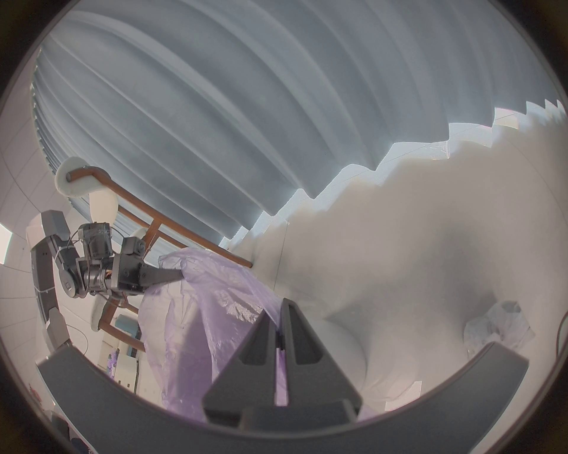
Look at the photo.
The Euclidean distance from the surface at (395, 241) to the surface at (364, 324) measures 7.2 in.
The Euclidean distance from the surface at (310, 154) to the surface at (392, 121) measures 10.5 in.
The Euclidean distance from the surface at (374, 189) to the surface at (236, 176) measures 17.6 in.
